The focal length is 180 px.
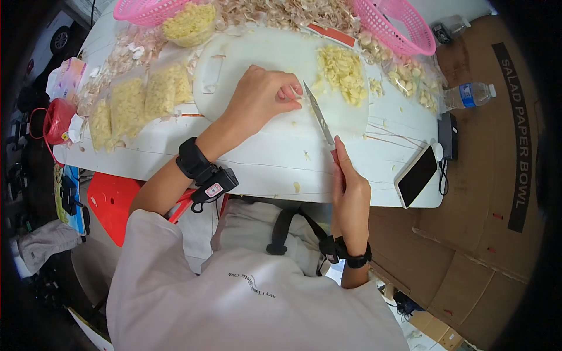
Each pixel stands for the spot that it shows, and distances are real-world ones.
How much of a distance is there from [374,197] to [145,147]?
440mm

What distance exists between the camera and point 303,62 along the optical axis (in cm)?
27.0

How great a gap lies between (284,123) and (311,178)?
10.1 cm

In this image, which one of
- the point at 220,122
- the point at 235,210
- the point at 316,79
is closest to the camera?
the point at 220,122

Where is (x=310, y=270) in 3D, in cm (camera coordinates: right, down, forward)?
(7.5, 20.8, 35.2)

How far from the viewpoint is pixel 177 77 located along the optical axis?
0.216m

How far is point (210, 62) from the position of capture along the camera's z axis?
10.01 inches

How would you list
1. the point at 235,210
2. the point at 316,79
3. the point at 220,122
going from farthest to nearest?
the point at 235,210 > the point at 316,79 > the point at 220,122

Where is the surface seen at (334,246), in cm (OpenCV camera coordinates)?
(10.6, 13.0, 29.8)

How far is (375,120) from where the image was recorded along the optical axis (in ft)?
0.999

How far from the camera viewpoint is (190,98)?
0.814 ft

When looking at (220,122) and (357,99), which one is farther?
(357,99)

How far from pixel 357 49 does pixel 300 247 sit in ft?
1.446

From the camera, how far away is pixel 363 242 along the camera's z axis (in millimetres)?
263

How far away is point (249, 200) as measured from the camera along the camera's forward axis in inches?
16.26

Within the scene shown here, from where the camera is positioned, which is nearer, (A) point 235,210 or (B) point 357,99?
(B) point 357,99

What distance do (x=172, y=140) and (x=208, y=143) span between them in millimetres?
102

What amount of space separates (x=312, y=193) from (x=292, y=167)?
0.056m

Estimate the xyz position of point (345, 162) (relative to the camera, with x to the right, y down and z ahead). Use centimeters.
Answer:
(10.1, -2.0, 24.9)

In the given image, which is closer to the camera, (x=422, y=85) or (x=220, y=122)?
(x=220, y=122)

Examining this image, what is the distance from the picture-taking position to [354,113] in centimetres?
29.2

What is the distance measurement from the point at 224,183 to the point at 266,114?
0.109 metres

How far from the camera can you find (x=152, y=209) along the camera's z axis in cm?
23.5
